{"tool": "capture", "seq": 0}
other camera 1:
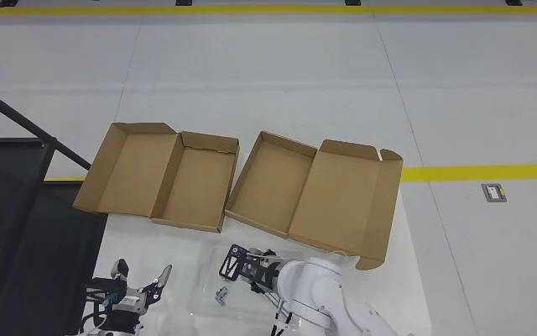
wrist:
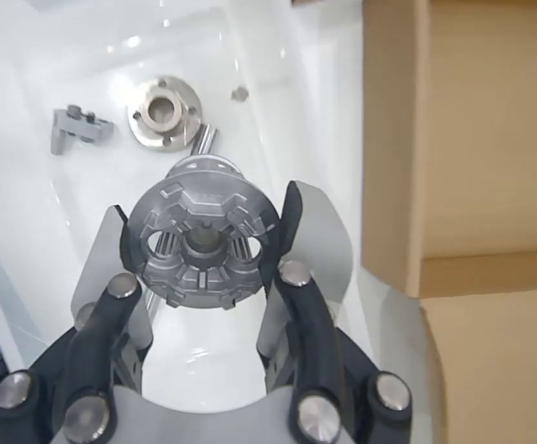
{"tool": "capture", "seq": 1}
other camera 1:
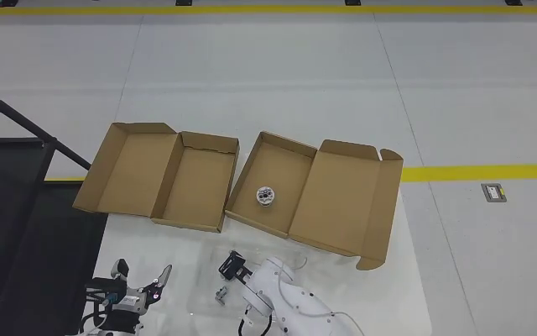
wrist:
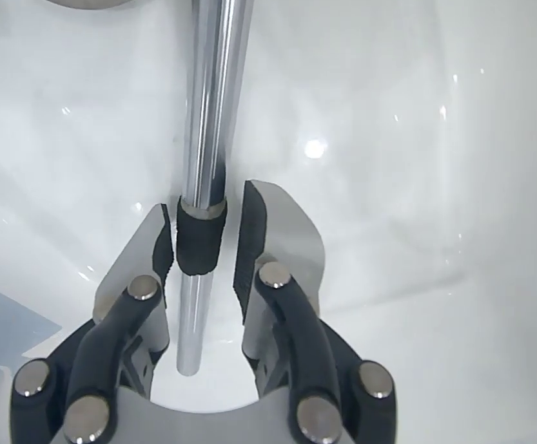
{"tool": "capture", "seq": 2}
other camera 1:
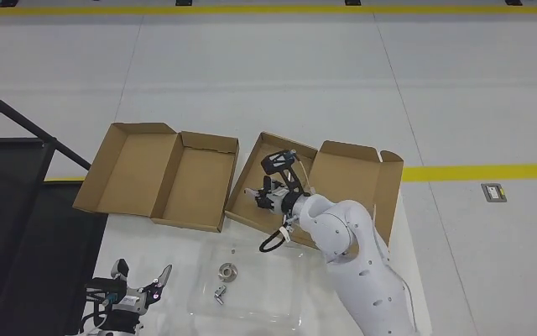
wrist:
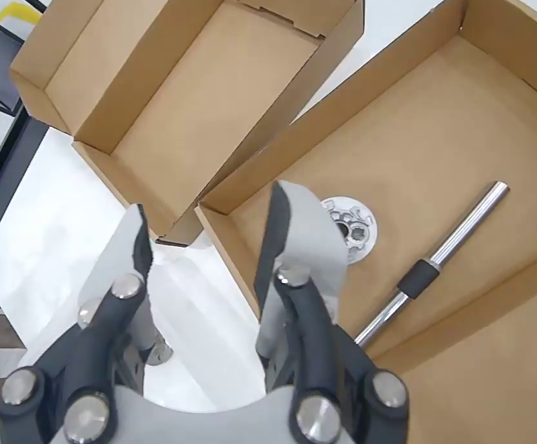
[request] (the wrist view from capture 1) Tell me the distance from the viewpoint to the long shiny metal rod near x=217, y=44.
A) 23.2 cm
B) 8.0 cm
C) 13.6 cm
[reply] B
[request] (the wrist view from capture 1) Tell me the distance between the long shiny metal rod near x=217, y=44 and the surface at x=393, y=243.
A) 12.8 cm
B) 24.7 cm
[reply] A
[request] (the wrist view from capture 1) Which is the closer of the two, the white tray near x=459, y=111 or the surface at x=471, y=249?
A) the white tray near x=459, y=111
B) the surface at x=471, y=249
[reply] A
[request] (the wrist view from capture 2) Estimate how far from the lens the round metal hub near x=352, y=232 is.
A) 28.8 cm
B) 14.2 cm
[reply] A
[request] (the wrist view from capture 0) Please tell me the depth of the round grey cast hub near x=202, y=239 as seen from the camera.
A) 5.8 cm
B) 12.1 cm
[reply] B
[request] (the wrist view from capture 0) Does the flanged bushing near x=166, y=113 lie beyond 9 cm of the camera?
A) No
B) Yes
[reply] B
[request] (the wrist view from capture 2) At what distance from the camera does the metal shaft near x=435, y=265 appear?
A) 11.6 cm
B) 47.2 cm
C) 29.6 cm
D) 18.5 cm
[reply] C
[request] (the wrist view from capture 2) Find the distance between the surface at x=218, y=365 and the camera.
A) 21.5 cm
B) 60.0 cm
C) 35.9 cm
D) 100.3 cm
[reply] C
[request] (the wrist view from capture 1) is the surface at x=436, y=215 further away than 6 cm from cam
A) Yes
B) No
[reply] A
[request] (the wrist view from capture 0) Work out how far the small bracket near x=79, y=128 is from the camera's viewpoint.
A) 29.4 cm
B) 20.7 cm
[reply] B
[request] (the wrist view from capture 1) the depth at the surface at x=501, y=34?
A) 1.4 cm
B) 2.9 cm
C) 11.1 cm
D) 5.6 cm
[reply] C
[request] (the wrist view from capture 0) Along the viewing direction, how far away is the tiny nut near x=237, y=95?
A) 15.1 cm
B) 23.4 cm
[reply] B
